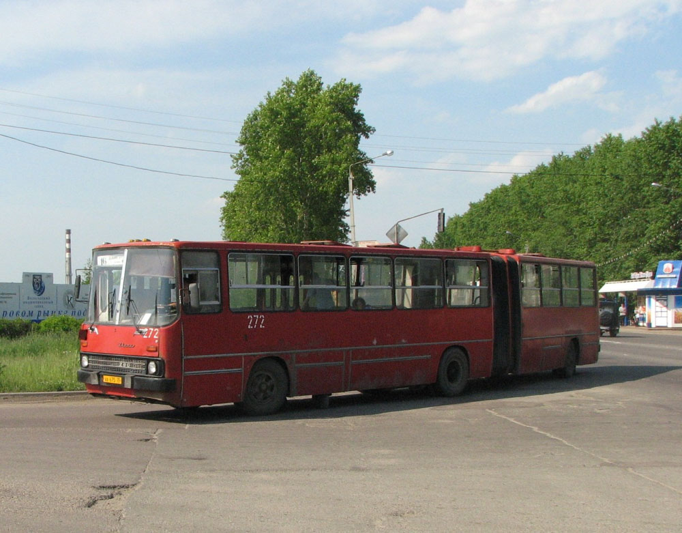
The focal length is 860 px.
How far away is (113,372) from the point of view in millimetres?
12125

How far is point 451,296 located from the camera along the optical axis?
640 inches

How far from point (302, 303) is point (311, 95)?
48589mm

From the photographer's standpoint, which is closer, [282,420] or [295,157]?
[282,420]

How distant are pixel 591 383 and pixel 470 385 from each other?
108 inches

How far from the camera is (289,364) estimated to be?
43.4ft

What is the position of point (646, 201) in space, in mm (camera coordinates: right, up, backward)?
(25118, 5332, -70625)

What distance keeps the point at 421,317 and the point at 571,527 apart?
903 cm

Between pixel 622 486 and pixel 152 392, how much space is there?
6.37 meters

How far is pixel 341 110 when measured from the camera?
59.1 meters

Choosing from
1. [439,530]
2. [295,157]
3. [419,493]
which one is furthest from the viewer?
[295,157]

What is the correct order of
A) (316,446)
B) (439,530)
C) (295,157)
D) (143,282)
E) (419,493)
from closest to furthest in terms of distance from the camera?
1. (439,530)
2. (419,493)
3. (316,446)
4. (143,282)
5. (295,157)

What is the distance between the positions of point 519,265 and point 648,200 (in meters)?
55.9

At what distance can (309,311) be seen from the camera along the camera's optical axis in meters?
13.6

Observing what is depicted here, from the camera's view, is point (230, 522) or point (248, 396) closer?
point (230, 522)

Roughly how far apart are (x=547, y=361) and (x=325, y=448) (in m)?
10.2

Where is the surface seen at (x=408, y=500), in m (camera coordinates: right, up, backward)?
(0.58, -2.01, -7.36)

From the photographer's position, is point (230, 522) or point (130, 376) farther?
point (130, 376)

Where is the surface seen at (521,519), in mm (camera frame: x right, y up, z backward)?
(1433, -2004, -6816)

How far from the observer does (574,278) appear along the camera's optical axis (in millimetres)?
20516

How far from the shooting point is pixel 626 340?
4097cm

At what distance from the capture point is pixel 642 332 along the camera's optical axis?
54844 mm

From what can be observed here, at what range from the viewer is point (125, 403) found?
14555 millimetres
